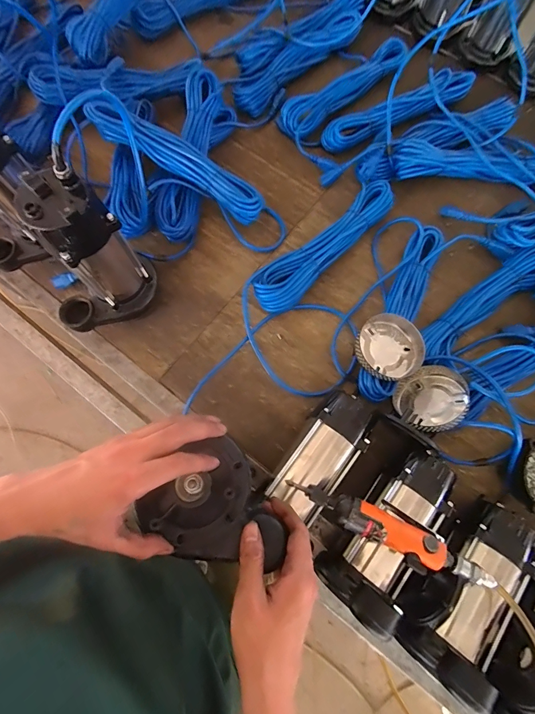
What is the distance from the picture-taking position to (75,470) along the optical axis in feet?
0.970

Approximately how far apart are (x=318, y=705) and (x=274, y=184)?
1.590m

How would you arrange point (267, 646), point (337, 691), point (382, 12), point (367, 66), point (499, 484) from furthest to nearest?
point (337, 691) → point (382, 12) → point (367, 66) → point (499, 484) → point (267, 646)

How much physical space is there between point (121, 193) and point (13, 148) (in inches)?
6.45

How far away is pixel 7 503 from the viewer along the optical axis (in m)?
0.277

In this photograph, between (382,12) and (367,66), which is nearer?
(367,66)

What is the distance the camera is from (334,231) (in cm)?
66.5

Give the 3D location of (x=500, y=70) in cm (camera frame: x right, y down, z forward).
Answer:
(55.6, -68.3, 83.4)

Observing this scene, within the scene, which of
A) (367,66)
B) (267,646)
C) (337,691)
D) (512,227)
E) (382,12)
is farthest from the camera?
(337,691)

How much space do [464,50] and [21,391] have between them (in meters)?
1.811

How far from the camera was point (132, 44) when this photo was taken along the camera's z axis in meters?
0.841

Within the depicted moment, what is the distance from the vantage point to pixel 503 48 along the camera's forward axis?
2.595 feet

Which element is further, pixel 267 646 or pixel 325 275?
pixel 325 275

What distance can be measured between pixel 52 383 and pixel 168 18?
49.13 inches

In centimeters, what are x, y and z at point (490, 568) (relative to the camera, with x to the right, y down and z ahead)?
(30.4, 28.9, 47.7)

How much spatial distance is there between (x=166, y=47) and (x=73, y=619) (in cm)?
115.9

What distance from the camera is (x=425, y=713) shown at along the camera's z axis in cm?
123.3

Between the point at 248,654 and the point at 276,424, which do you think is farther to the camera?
the point at 276,424

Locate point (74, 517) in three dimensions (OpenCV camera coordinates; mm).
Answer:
(-153, 128, 278)

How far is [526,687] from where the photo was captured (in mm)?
421

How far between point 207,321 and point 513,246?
23.32 inches

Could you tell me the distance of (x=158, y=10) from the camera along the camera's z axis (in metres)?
0.826

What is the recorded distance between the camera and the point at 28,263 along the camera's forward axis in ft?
2.162
